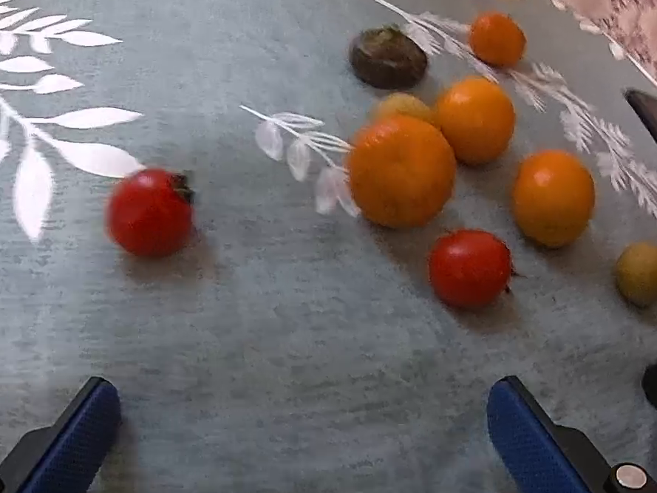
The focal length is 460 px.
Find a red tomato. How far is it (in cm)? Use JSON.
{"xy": [149, 208], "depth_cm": 13.3}
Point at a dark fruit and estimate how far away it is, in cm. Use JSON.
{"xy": [383, 55], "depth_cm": 21.2}
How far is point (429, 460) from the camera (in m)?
0.112
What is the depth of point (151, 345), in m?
0.125
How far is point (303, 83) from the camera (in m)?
0.219
